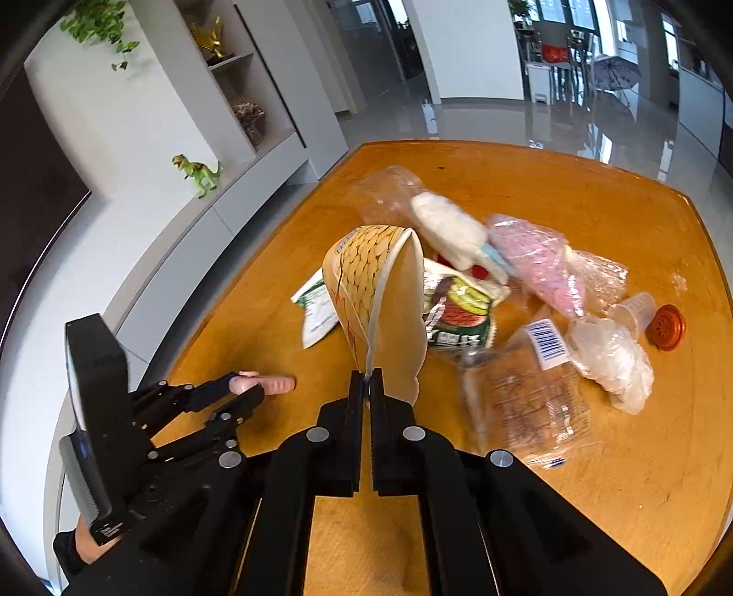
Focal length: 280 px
Tell me how far into the scene the surface at column 593, row 283 sits, measured from the camera. Report lengths in centimetres. Leave out the unit.
=> 18.1
Judging from the image, how far is the surface at column 440, row 216 from the pink bag near column 541, row 266 in centimetres? Leave out the unit.
=> 9.5
Find the distance between the pink bag near column 541, row 266 and the camera. Report lengths in centimetres. Leave out the unit.
=> 19.3
If you measured from the camera, how much farther would the surface at column 458, row 245 be than the orange paper cup near column 380, row 303 in centimetres? Leave out the unit.
=> 10.0
For this image, determine the depth of the surface at column 558, row 485. Report lengths in centimetres. Leave out the unit.
=> 13.8
